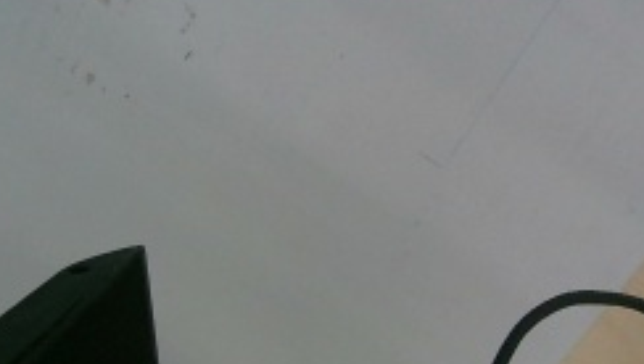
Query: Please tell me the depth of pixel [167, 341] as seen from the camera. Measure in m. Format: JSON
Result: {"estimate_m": 0.352}
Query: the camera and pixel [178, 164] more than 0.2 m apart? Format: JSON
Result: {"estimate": true}
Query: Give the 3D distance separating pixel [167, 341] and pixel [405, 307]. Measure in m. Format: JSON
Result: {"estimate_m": 0.147}
